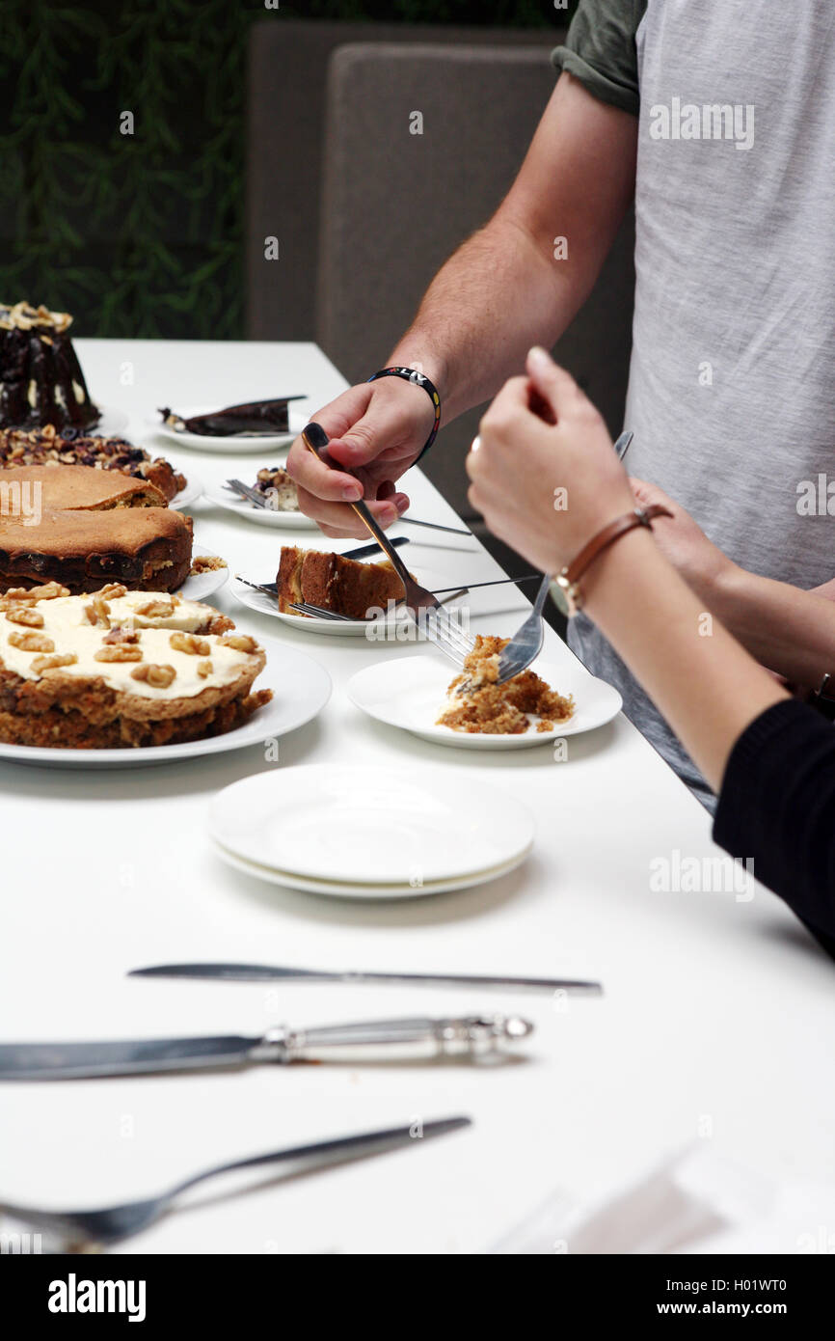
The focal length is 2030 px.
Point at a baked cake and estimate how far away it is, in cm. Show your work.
Location: (500, 697)
Edges: (449, 687), (573, 712)
Size in pixels = sqrt((573 - 449)^2 + (712 - 687)^2) = 126 px
Physical size: about 7.6 cm
Depth = focal length * physical size / size in pixels = 2030 * 7.6 / 126 = 122.4 cm
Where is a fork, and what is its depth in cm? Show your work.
Location: (533, 622)
Edges: (504, 681), (628, 432)
Size in pixels = sqrt((628 - 504)^2 + (681 - 432)^2) = 278 px
Physical size: about 17.1 cm
Depth = focal length * physical size / size in pixels = 2030 * 17.1 / 278 = 124.9 cm
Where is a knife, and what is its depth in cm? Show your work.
Location: (344, 976)
Edges: (131, 969), (602, 989)
Size in pixels = sqrt((602 - 131)^2 + (989 - 969)^2) = 471 px
Physical size: about 22.5 cm
Depth = focal length * physical size / size in pixels = 2030 * 22.5 / 471 = 97.0 cm
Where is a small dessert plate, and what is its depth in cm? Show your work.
Location: (370, 825)
Edges: (209, 819), (531, 831)
Size in pixels = sqrt((531 - 209)^2 + (831 - 819)^2) = 322 px
Physical size: about 17.0 cm
Depth = focal length * physical size / size in pixels = 2030 * 17.0 / 322 = 107.2 cm
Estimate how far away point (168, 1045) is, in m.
0.92
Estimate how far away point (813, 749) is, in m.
0.98
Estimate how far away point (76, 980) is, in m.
0.97
